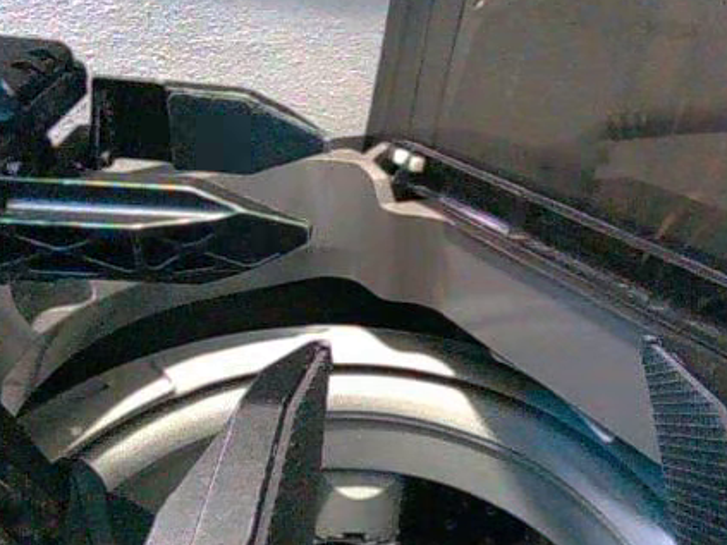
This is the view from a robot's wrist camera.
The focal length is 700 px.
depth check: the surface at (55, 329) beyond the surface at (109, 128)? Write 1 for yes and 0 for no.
1

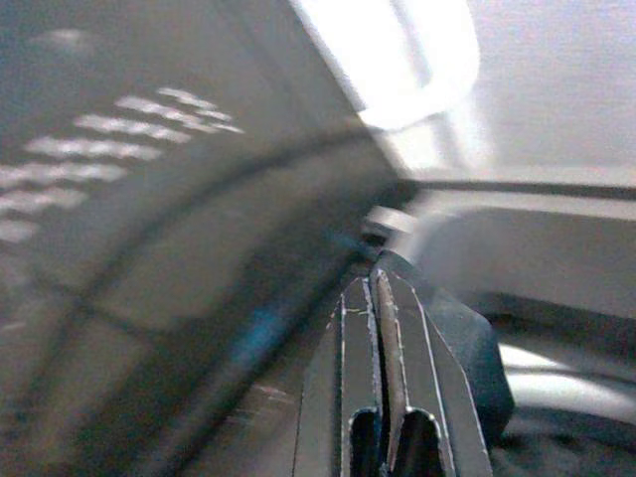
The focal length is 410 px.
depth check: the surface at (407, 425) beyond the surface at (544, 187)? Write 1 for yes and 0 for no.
0

